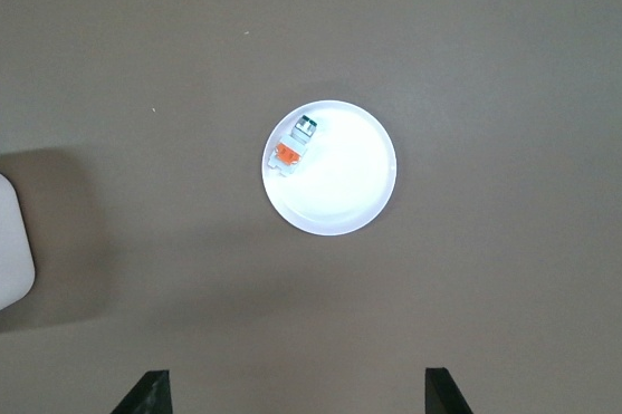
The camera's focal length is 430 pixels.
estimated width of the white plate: 7.2 inches.
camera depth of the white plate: 23.9 inches.
